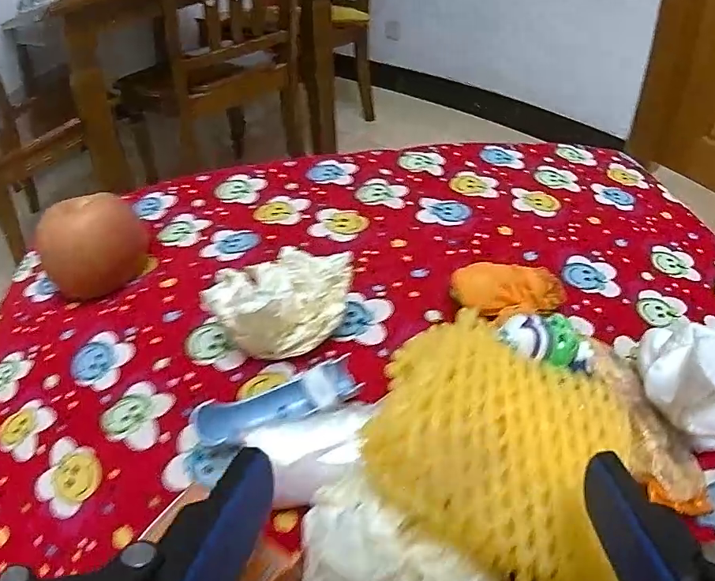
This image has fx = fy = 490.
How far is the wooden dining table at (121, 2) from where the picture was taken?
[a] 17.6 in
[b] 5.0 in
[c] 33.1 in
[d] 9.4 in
c

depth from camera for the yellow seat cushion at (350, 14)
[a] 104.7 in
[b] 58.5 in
b

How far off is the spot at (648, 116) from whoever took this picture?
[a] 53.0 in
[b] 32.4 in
a

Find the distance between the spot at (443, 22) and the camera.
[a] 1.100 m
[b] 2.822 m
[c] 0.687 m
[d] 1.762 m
d

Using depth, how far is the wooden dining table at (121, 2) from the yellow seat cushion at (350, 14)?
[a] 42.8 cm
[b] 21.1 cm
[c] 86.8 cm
c

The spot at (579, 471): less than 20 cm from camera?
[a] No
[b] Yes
b

